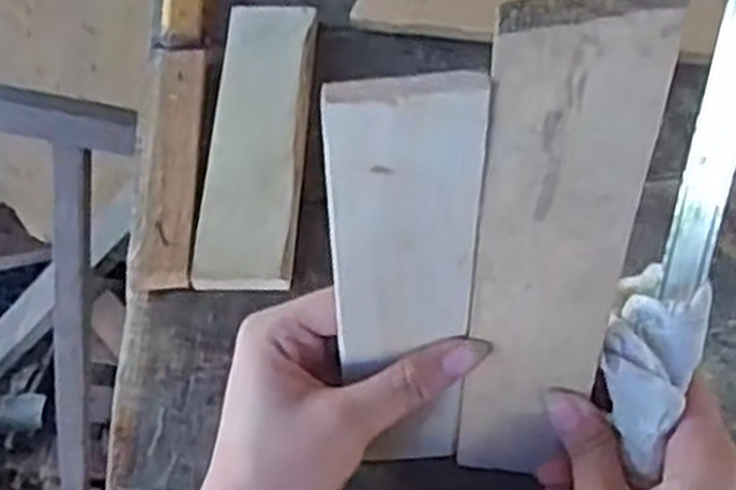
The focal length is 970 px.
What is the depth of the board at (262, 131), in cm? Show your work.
Endpoints: (269, 6), (240, 290)
Physical size ≈ 15.4 cm
Size in pixels = √((269 − 240)² + (290 − 6)²) = 285 px
Depth = focal length × physical size ÷ size in pixels = 970 × 15.4 ÷ 285 = 52.4 cm
